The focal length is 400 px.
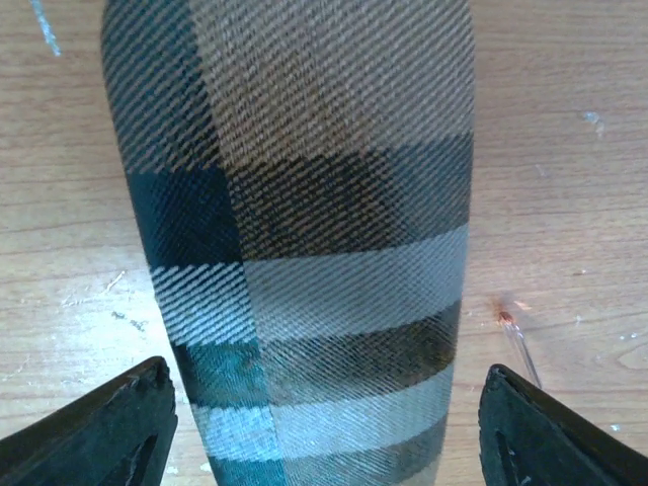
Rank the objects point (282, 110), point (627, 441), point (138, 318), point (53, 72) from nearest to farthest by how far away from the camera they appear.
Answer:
point (282, 110) → point (53, 72) → point (138, 318) → point (627, 441)

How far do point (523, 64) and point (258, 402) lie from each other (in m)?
0.098

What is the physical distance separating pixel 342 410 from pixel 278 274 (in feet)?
0.109

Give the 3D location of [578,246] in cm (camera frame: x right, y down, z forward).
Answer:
(7.7, 0.2, 11.8)

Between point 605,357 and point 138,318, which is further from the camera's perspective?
point 605,357

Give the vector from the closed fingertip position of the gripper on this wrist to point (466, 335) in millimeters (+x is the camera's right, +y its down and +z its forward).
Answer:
(45, -2, 33)

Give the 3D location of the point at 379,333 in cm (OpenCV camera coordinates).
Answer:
(1.1, 1.8, 7.6)

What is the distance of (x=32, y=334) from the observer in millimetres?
111

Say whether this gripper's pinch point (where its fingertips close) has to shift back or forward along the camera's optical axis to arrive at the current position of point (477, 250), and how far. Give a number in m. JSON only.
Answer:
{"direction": "forward", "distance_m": 0.019}

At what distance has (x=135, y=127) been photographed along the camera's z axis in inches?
2.46

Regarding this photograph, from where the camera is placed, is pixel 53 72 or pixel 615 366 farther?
pixel 615 366

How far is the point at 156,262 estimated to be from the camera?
0.230ft

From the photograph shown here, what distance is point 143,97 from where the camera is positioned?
0.199 feet

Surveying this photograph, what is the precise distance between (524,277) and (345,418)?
74 mm

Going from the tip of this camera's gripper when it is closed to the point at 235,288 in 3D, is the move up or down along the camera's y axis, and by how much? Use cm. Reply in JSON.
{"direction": "up", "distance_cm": 2.4}

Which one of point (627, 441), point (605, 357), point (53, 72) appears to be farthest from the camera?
point (627, 441)

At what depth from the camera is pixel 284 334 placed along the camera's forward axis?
0.241ft

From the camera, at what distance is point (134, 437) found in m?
0.077

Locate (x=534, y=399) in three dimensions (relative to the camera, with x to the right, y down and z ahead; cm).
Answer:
(3.9, 2.9, 7.2)

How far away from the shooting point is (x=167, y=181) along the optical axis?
64 mm

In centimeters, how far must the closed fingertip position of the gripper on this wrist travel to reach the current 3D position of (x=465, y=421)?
8.0

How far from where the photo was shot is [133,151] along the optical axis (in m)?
0.064

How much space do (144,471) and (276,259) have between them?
54 mm

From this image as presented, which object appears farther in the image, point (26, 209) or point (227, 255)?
point (26, 209)

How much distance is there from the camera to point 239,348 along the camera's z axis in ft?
0.244
